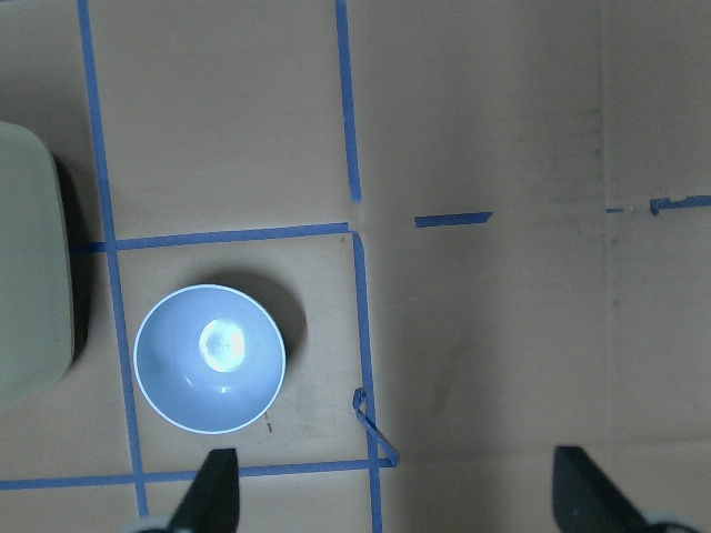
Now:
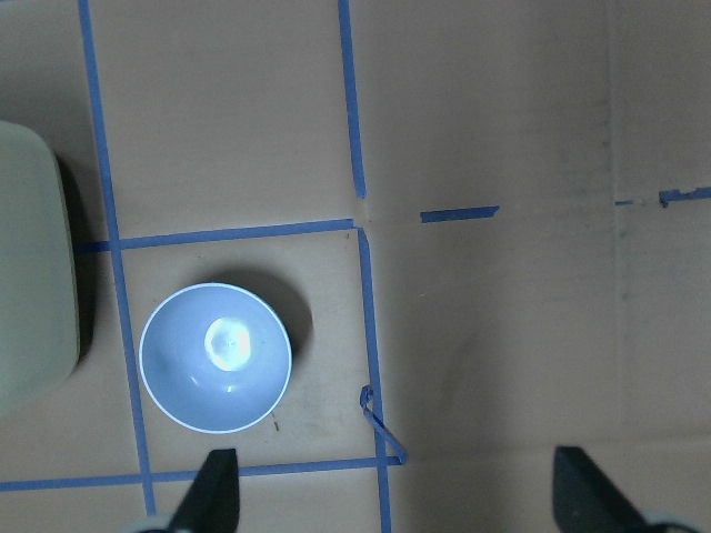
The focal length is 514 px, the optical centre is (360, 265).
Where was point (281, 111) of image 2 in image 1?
[278, 115]
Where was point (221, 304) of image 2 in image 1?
[216, 306]
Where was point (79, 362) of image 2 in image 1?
[73, 362]
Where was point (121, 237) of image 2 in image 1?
[117, 238]
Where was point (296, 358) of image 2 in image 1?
[289, 359]
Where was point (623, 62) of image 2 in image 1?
[616, 72]
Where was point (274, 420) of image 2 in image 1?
[268, 421]
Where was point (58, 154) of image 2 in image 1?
[55, 155]
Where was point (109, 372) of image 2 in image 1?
[103, 372]
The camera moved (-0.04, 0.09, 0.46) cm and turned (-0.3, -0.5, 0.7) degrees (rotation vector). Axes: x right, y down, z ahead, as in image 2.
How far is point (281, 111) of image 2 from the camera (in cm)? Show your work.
In image 1: (278, 115)
Lens distortion: small
With the camera's turn undone = (278, 115) rotated by (0.3, 0.5, -0.7) degrees = (281, 113)
Parallax in y = 113 - 111 = 2 px, too small to triangulate
Estimated depth ≈ 47.9 cm
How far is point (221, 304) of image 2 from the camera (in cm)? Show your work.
In image 1: (216, 306)
Lens distortion: small
With the camera's turn undone = (216, 306) rotated by (0.3, 0.5, -0.7) degrees = (221, 305)
Parallax in y = 305 - 304 = 1 px, too small to triangulate
Estimated depth ≈ 49.1 cm
